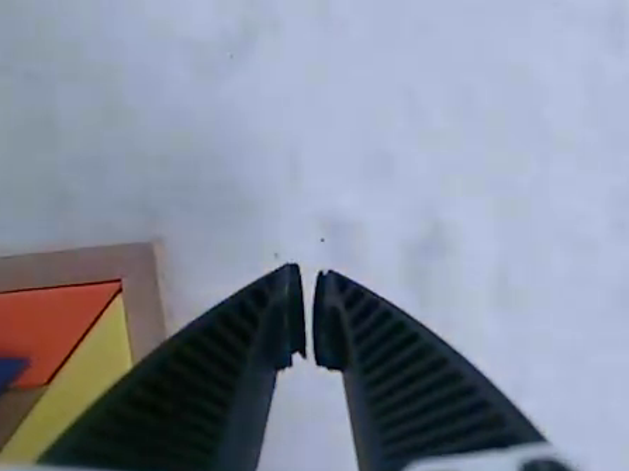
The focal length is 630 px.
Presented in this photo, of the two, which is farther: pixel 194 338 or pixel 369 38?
pixel 369 38

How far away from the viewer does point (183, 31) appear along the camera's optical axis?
15.8 centimetres

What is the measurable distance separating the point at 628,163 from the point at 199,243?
0.360 ft

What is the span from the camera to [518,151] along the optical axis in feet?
0.505

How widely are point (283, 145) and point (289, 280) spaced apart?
0.156ft

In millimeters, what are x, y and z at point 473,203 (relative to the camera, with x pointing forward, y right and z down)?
(157, 40, -8)

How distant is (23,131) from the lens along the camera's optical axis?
16.7cm

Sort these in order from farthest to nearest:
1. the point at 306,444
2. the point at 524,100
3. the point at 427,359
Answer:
the point at 306,444
the point at 524,100
the point at 427,359

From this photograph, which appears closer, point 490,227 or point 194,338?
point 194,338

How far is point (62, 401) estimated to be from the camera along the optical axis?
16.8 centimetres

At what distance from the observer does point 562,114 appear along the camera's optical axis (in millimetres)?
151

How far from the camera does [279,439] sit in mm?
175

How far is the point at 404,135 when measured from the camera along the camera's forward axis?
15.6 cm

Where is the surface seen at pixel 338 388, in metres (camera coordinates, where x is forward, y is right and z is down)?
(0.170, 0.006, 0.040)

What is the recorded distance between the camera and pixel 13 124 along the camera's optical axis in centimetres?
16.7

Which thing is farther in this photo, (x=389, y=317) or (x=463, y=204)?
(x=463, y=204)

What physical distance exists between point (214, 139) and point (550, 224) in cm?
8.7

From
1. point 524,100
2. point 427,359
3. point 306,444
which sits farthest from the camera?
point 306,444

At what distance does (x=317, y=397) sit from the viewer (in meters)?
0.171

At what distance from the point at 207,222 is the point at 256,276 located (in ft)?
0.062

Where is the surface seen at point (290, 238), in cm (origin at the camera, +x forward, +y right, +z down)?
(16.4, -0.6, 0.1)

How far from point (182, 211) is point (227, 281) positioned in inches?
0.85

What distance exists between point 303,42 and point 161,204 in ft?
0.181
